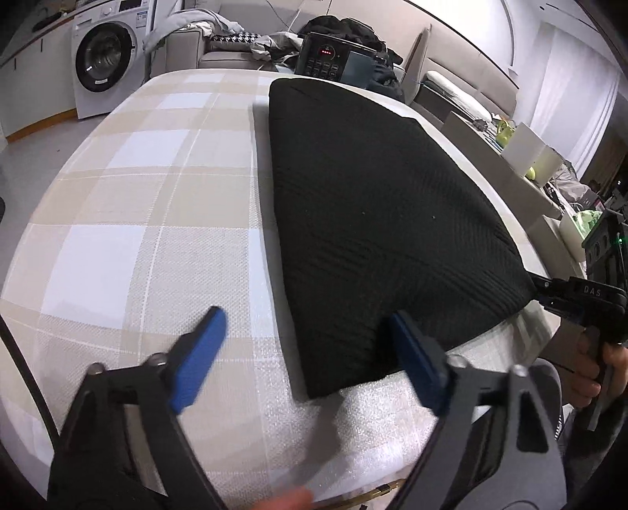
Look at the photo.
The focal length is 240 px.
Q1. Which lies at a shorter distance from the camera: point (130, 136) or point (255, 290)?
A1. point (255, 290)

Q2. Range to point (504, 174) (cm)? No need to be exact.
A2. 52

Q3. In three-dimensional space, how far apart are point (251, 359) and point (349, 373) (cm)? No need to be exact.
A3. 6

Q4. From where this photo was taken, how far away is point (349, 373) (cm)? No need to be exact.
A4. 11

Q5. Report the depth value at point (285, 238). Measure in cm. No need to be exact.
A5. 16

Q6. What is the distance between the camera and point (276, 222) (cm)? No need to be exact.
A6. 20

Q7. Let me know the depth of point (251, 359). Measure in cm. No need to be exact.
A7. 13

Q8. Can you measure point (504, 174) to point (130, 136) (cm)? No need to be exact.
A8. 88

